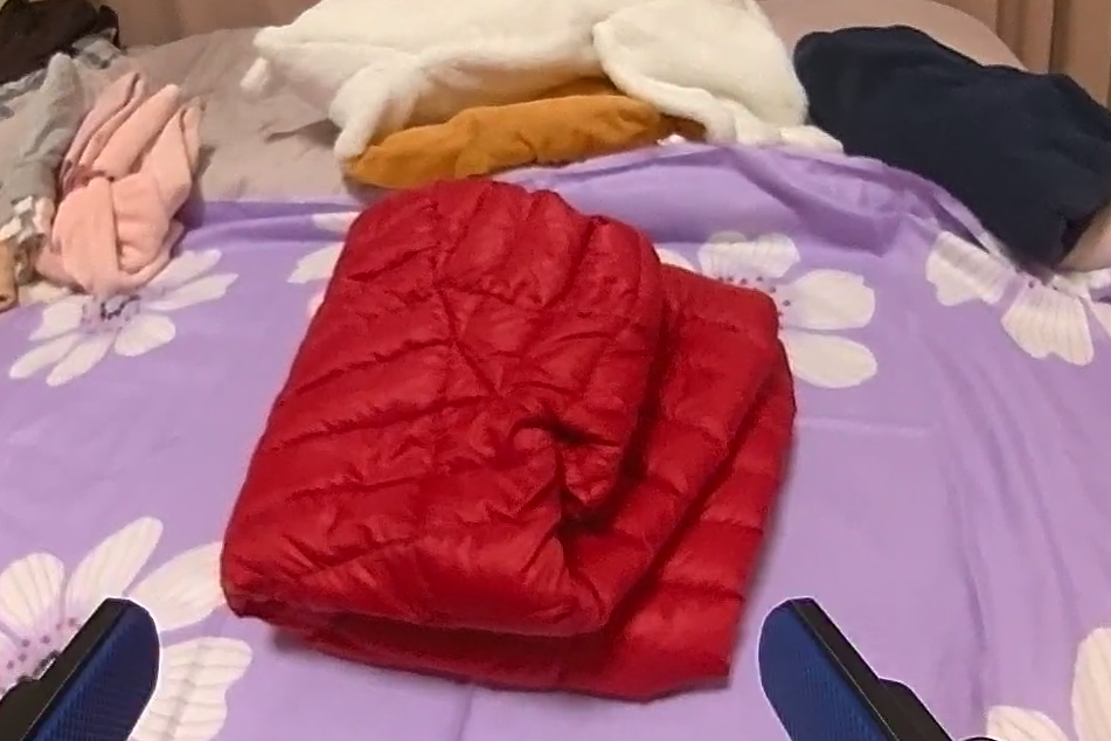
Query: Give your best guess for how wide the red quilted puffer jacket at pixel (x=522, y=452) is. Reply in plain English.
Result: Something like 24.4 centimeters.
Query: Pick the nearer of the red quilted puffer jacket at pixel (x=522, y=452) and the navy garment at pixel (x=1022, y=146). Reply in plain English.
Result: Going with the red quilted puffer jacket.
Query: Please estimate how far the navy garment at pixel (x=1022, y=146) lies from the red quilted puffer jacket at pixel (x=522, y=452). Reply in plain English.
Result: About 52.7 centimeters.
